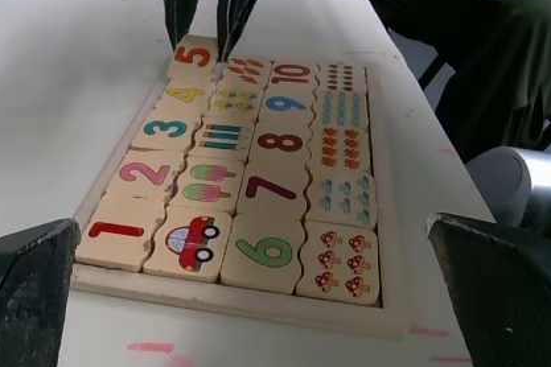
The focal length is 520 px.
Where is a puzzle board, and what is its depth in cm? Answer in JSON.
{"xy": [242, 197], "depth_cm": 21.9}
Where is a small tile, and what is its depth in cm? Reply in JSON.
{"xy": [122, 226], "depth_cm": 20.6}
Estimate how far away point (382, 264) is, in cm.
19.2
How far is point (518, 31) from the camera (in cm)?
81.2
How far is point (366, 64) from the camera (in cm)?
32.8
